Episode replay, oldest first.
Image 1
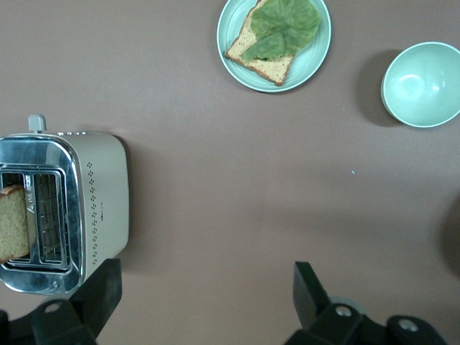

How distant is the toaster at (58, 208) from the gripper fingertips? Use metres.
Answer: Something like 0.363 m.
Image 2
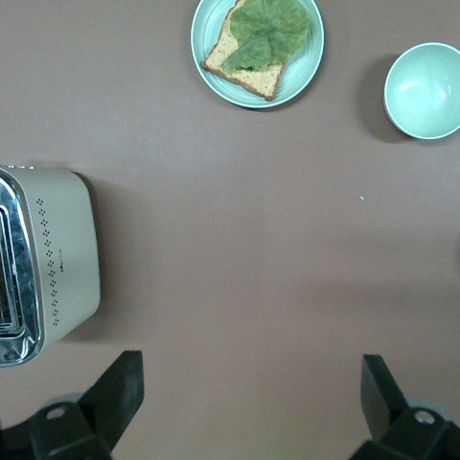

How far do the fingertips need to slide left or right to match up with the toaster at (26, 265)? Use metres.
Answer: Something like 0.290 m to the left.
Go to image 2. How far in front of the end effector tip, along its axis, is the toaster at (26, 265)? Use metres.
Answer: About 0.279 m.
